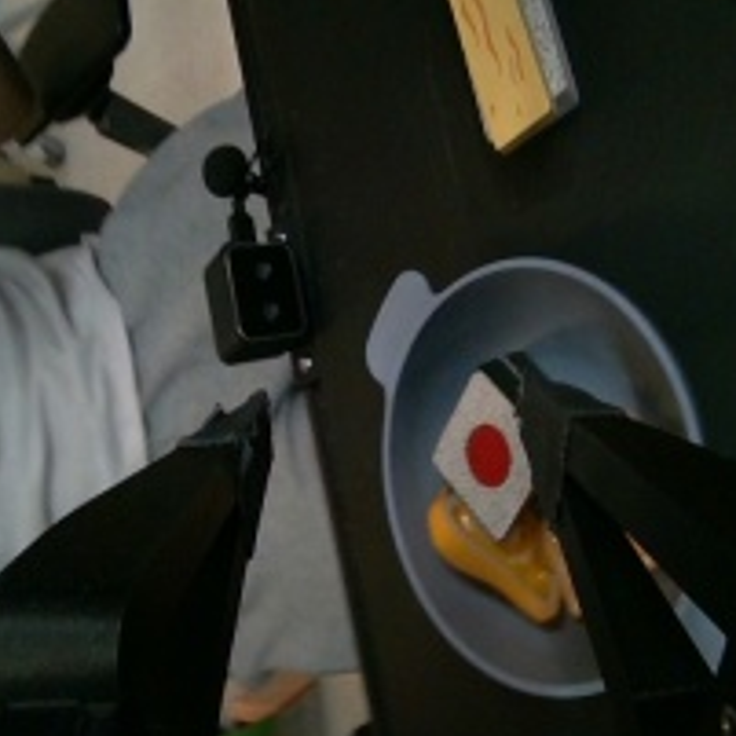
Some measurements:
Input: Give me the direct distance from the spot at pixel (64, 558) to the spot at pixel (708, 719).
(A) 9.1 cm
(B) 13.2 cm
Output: (A) 9.1 cm
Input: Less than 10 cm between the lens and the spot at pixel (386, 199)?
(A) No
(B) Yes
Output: (A) No
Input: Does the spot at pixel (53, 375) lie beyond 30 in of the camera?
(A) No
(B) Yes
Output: (A) No
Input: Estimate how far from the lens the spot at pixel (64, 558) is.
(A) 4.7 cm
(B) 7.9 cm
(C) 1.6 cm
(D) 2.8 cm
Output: (B) 7.9 cm
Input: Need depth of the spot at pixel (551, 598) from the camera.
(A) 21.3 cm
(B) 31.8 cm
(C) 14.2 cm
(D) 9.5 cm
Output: (A) 21.3 cm
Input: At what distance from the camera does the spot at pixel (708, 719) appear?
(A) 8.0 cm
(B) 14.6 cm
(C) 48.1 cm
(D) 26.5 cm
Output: (A) 8.0 cm
